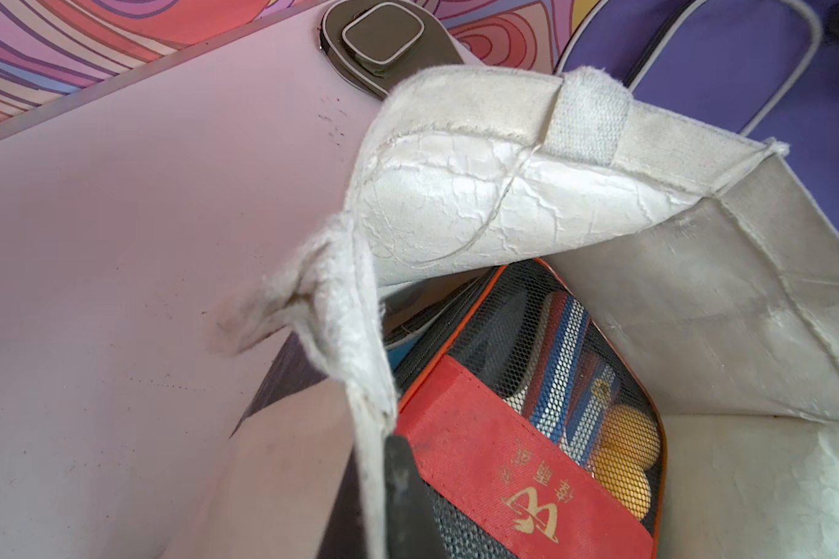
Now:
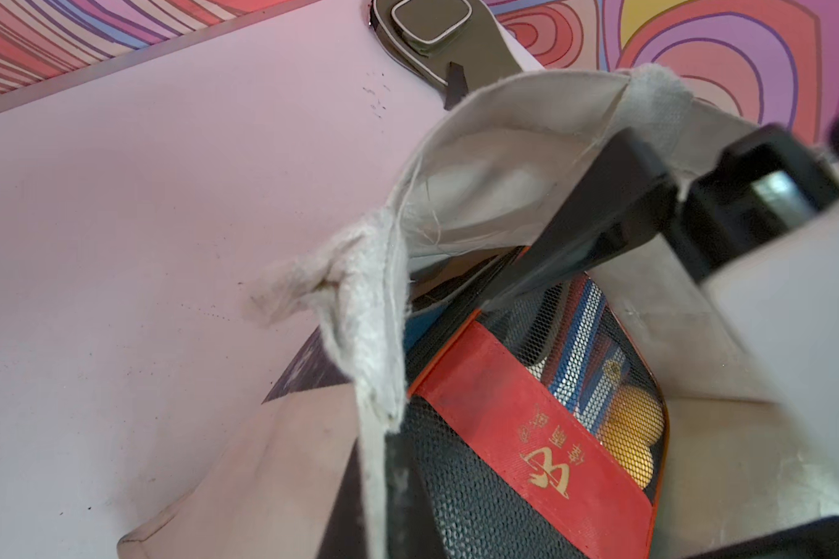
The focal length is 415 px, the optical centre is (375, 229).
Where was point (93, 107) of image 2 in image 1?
[17, 163]
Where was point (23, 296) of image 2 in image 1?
out of view
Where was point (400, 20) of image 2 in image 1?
[351, 42]
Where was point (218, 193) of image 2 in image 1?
[166, 246]
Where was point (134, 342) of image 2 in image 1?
[76, 430]
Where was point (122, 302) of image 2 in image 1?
[60, 384]
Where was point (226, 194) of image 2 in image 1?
[176, 245]
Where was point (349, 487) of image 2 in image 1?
on the gripper
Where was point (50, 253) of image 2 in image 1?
out of view
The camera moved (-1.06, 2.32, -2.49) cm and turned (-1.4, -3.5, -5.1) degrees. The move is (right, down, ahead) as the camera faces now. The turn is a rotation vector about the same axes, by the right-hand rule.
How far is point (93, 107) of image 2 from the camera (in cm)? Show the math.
Match in image 1: (17, 163)
Lens distortion: small
Corrected for the turn = (17, 163) rotated by (1.4, 3.5, 5.1) degrees = (65, 127)
Shift in x = 65 - 93 = -28 px
Pixels from centre = 65 - 375 = -310 px
Depth = (focal length · move right - pixels from centre · move ahead) / shift = (415 · (-1.06) - (-310) · (-2.49)) / (-28) = (-439.9 - 771.9) / (-28) = -1211.8 / (-28) = 43.3 cm
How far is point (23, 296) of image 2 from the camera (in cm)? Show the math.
Match in image 1: out of view, so can't triangulate
Estimated depth ≈ 33.8 cm
